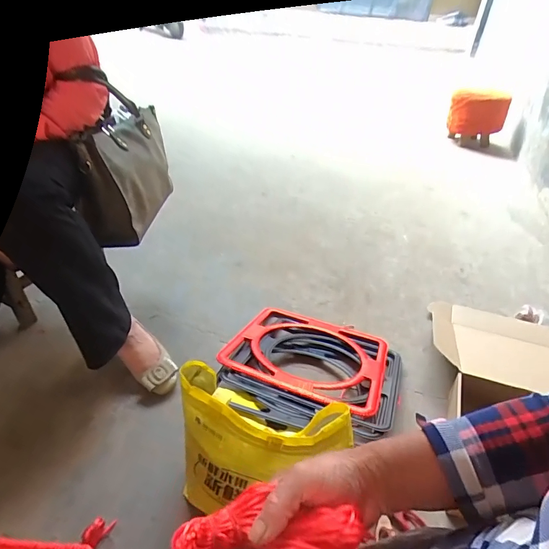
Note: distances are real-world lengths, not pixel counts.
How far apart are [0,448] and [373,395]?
72.9cm

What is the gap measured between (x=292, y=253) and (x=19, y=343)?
78.8 centimetres

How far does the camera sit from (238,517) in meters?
0.322

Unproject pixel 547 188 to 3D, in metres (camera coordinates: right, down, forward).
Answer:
(1.039, -0.327, 1.515)

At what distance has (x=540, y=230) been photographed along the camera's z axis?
1.460 meters

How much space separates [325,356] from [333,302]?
20.5 centimetres

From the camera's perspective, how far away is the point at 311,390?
770 mm

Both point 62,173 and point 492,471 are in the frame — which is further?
point 62,173

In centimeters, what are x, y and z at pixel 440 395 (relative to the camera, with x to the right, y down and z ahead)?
(35.9, 26.1, 86.2)

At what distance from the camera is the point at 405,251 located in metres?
1.285

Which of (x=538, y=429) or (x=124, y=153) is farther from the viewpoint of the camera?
(x=124, y=153)

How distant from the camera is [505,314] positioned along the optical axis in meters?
1.064

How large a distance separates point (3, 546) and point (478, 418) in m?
0.472

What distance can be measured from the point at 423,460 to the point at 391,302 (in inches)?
29.84

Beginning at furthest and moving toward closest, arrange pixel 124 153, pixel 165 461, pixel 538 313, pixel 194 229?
1. pixel 194 229
2. pixel 538 313
3. pixel 124 153
4. pixel 165 461

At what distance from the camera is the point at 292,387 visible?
0.767m

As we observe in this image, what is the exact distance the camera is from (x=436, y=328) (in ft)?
3.372

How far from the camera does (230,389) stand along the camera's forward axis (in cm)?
75.2

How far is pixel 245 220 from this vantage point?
1310 mm

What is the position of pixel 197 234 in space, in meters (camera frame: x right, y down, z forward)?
(-0.240, -0.126, 1.250)

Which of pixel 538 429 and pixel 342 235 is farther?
pixel 342 235

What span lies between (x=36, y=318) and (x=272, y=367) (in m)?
0.639

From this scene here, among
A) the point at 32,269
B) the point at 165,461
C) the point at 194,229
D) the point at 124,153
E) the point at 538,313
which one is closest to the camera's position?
the point at 32,269
